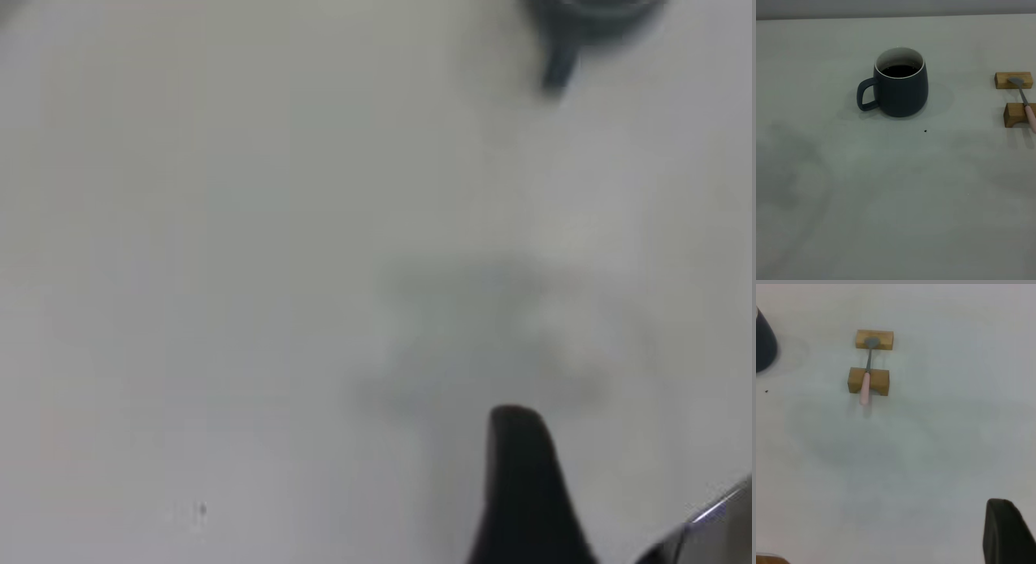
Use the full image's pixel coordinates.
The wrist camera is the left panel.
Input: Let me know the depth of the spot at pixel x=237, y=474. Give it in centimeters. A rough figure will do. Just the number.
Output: 51
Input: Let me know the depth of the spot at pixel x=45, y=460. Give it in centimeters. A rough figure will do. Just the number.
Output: 53
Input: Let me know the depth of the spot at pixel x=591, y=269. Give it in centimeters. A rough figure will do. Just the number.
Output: 48
